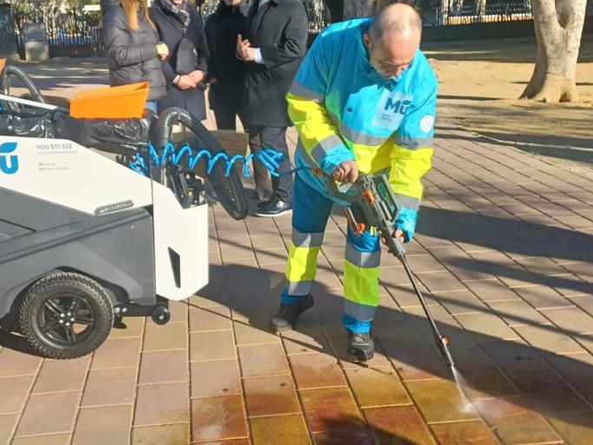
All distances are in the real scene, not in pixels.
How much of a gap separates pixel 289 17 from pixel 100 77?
45.6 feet

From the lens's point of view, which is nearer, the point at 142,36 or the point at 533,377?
the point at 533,377

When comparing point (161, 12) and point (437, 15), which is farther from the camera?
point (437, 15)

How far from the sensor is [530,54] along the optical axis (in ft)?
81.6

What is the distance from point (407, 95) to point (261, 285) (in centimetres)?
174

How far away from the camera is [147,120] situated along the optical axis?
170 inches

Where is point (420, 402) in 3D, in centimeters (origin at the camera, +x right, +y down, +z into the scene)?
(51, 75, 342)

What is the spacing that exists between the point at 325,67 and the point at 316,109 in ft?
0.61

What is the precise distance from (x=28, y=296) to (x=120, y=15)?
239 centimetres

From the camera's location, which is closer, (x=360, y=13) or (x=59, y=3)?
(x=360, y=13)

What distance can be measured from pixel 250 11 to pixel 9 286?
3075mm

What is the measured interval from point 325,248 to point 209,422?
2.41 m

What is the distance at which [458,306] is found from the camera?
444 cm

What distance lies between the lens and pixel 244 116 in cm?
608

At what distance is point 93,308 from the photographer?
3.72 meters

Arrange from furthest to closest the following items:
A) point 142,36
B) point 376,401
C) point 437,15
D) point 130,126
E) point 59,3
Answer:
point 59,3 → point 437,15 → point 142,36 → point 130,126 → point 376,401

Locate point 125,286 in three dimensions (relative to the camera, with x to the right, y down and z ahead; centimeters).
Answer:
(-79, 29, 376)

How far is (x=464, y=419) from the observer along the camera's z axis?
3.27m

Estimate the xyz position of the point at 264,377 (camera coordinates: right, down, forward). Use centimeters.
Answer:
(-14, 69, 365)

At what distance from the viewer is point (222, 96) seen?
639cm

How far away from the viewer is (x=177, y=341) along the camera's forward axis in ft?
13.3

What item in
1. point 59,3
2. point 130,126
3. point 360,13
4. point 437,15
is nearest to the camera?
point 130,126

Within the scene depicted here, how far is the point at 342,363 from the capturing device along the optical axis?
12.4ft
